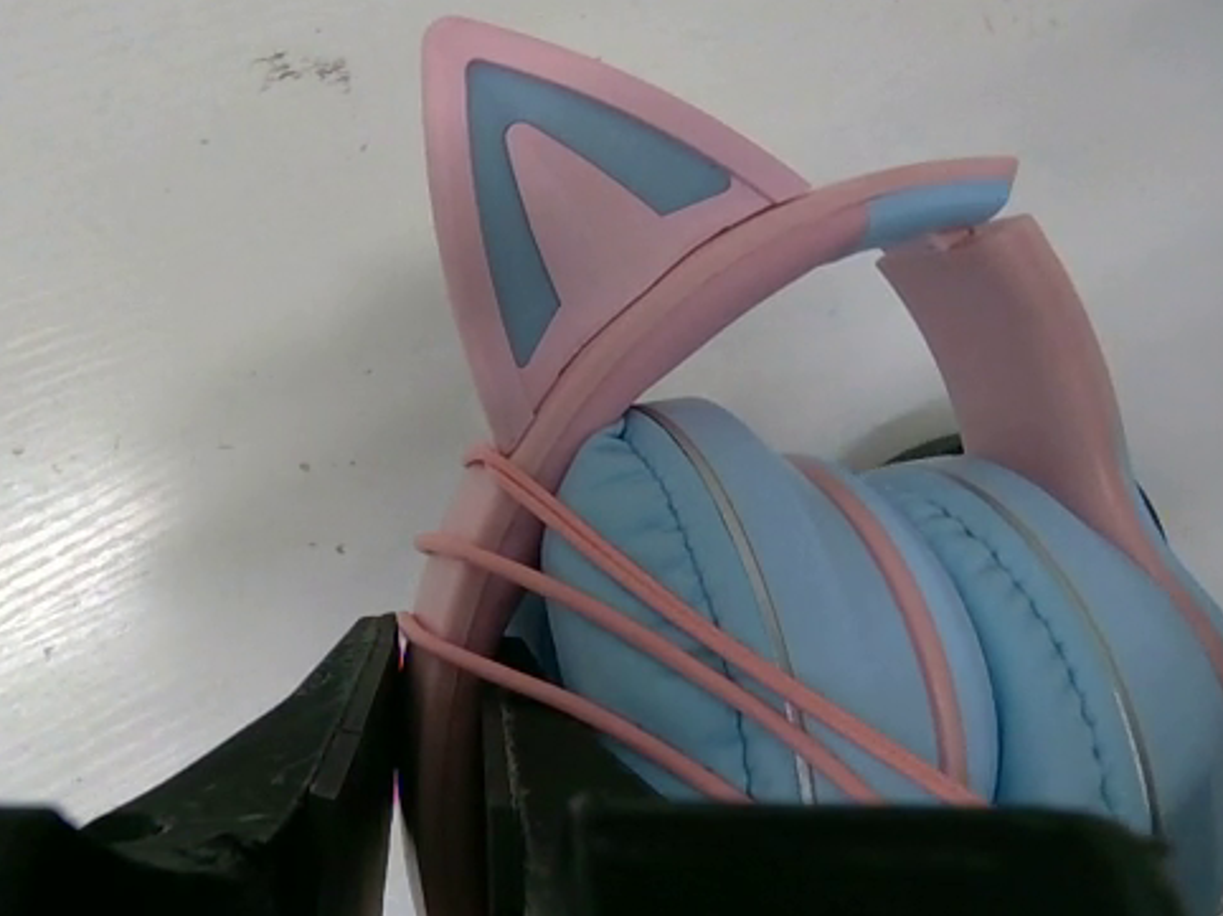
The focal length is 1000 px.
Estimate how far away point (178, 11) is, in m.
0.278
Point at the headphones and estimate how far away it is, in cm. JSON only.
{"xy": [978, 630], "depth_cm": 12.7}
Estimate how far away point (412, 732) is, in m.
0.123
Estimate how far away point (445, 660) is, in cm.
12.1
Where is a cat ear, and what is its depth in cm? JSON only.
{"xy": [577, 181], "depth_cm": 12.8}
